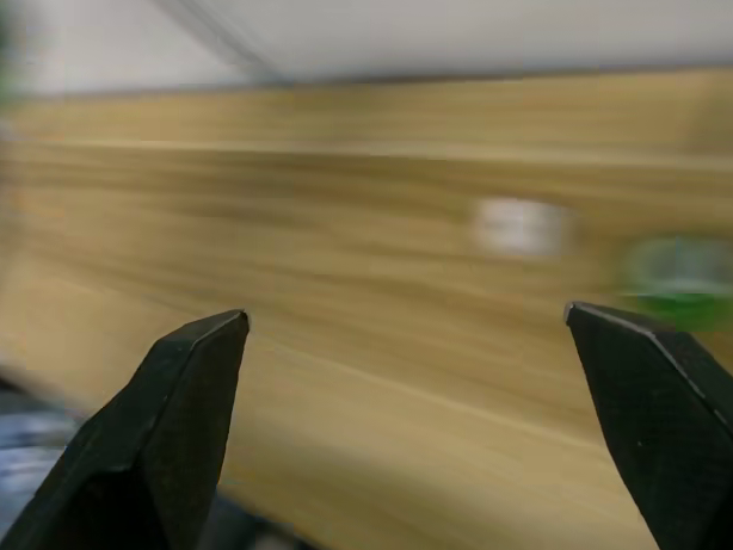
- What distance separates the point at (659, 358) from the camera in centimetres? Tell me briefly.
- Depth: 7.0 centimetres.
- What's the distance from my viewpoint to the point at (158, 365) in centimetres? Tell me briefly.
- Close to 7.1 centimetres.
- Is the camera more than 5 centimetres away from the point at (608, 416)? (Y/N)
- Y
- How far off is the point at (346, 358) from whoever took this picture in centimetres? Tell me briefly.
- Depth: 31.9 centimetres.
